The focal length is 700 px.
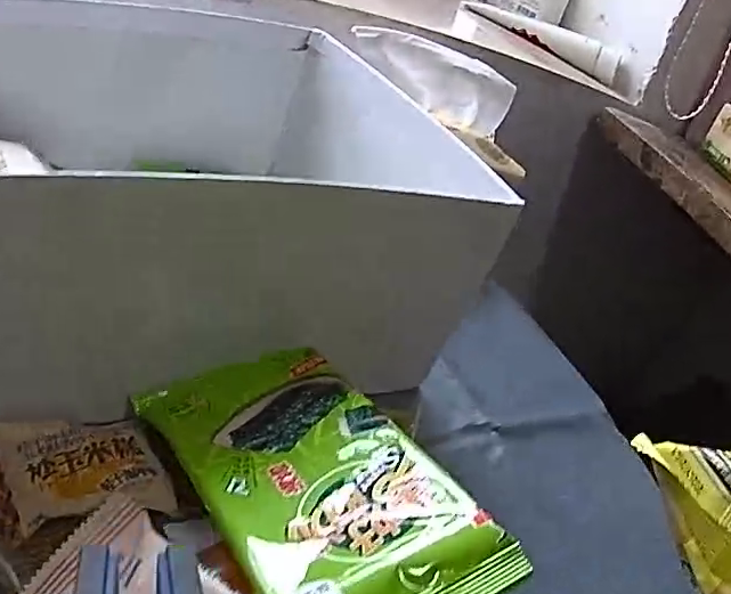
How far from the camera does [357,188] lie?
258 mm

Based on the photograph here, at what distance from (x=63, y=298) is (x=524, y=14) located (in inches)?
30.71

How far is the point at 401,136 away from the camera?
0.384 metres

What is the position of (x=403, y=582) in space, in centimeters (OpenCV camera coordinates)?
(1.4, 7.9, 18.9)

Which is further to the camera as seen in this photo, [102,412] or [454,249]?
[454,249]

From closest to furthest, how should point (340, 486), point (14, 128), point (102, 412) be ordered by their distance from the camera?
point (340, 486)
point (102, 412)
point (14, 128)

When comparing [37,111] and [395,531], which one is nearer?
[395,531]

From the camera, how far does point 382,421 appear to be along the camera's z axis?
0.797ft

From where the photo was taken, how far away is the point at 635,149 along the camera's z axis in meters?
0.702

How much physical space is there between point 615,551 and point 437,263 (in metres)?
0.187

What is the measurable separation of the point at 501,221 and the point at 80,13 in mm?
248

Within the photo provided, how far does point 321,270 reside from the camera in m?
0.276

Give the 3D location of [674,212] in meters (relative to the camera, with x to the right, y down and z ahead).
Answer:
(0.474, -0.134, 0.981)

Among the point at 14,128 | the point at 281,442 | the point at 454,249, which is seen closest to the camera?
the point at 281,442

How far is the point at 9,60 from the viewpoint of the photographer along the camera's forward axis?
337mm

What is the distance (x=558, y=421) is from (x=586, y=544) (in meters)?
0.089

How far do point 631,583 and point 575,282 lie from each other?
0.650 meters

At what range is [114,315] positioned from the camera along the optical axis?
0.771 feet

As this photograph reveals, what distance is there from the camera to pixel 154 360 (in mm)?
262

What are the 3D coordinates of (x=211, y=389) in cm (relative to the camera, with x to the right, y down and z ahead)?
(-6.0, 3.6, 26.8)

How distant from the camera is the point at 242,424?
0.249m

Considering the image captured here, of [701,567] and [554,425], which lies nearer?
[701,567]

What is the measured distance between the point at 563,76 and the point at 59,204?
0.609 meters
